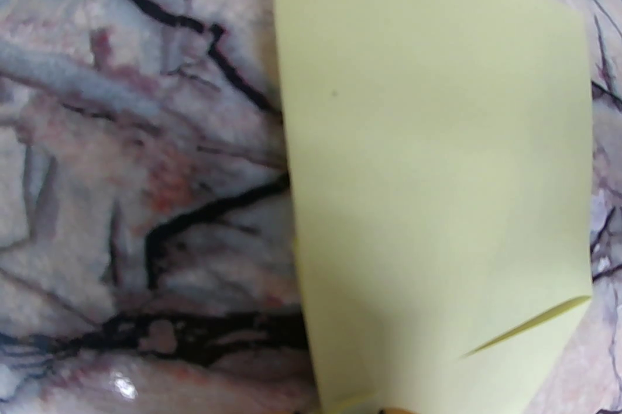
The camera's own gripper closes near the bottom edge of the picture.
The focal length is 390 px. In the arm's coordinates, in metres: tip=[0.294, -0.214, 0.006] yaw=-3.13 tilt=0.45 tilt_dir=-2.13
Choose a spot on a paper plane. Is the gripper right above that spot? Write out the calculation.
Paper plane: at (437, 176)
Going straight down, the gripper lands at: (319, 411)
Offset right in the picture ≈ 0.028 m
Offset up in the picture ≈ 0.060 m
Picture right, in the arm's axes = (cos(yaw), sin(yaw)) = (cos(-3.13), sin(-3.13)) = (-1.000, -0.012)
Picture up, in the arm's axes = (-sin(yaw), cos(yaw)) = (0.012, -1.000)
Move = offset right × picture right + offset up × picture up = 0.028 × (-1.000, -0.012) + 0.060 × (0.012, -1.000) = (-0.027, -0.060) m
New position = tip + move = (0.294, -0.214) + (-0.027, -0.060) = (0.267, -0.274) m
Length of the move = √((-0.027)² + (-0.060)²) = 0.066 m
Lined up (within 0.02 m)? 0.066 ≥ 0.02, so no
